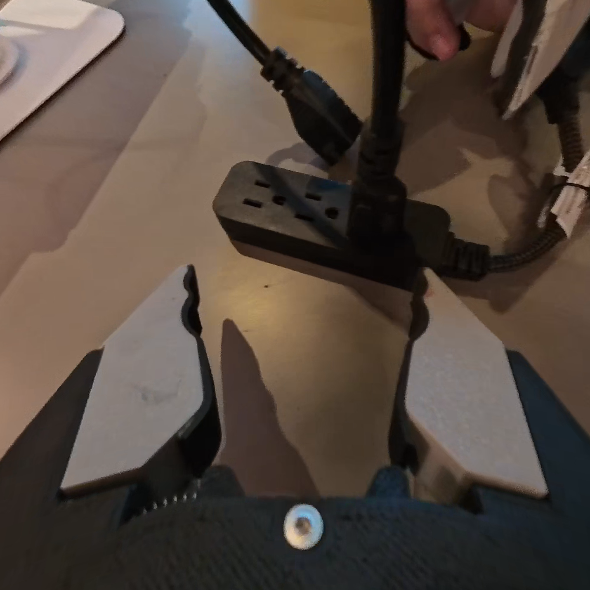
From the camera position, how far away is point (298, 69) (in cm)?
17.7

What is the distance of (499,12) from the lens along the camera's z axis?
0.164 meters

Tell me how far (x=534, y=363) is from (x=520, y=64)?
12.2 cm

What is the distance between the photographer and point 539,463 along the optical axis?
6.0cm

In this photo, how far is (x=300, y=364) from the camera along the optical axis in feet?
0.534

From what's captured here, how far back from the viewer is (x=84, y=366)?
0.084 m

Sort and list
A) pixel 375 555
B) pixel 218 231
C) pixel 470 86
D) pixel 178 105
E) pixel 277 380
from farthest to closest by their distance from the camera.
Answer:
pixel 178 105 → pixel 470 86 → pixel 218 231 → pixel 277 380 → pixel 375 555

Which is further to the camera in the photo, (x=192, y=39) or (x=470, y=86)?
(x=192, y=39)

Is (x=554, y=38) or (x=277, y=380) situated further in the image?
(x=277, y=380)

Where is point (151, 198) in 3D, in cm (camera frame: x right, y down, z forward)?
(-9.0, -6.1, 21.5)

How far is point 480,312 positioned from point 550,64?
10.3 centimetres

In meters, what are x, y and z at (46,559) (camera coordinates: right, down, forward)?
(-0.037, 0.040, 0.051)

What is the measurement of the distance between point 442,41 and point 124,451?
8.69 inches

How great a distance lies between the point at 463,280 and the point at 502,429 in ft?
0.383

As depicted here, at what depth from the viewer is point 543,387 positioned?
2.95 inches

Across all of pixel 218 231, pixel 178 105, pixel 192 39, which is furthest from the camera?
pixel 192 39

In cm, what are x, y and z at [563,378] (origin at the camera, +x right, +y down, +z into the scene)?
(12.2, 3.8, 14.6)

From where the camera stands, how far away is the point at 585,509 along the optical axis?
54 mm

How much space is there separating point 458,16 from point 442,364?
18.8cm

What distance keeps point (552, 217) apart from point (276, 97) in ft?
0.628

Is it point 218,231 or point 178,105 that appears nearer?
point 218,231

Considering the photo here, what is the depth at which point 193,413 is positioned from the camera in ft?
0.235

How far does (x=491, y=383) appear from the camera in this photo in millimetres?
76
